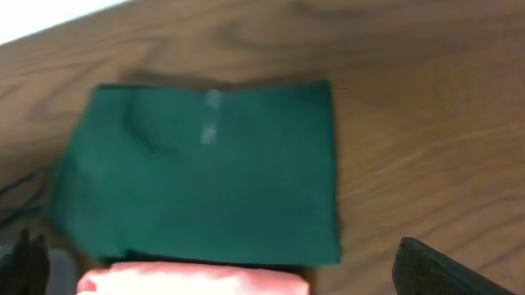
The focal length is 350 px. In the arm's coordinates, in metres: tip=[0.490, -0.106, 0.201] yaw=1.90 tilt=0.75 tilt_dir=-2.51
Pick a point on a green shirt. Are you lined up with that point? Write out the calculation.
Green shirt: at (202, 170)
Spot straight below the gripper: (287, 247)
Offset right in the picture ≈ -0.069 m
Offset up in the picture ≈ 0.064 m
Picture right, in the arm's axes = (cos(yaw), sin(yaw)) = (cos(1.90), sin(1.90)) = (-0.323, 0.946)
Picture up, in the arm's axes = (-sin(yaw), cos(yaw)) = (-0.946, -0.323)
Move = offset right × picture right + offset up × picture up = -0.069 × (-0.323, 0.946) + 0.064 × (-0.946, -0.323) = (-0.038, -0.086) m
New position = tip + move = (0.490, -0.106) + (-0.038, -0.086) = (0.452, -0.192) m
Distance to move = √((-0.038)² + (-0.086)²) = 0.094 m
Lined up (within 0.02 m)? 0.094 ≥ 0.02, so no
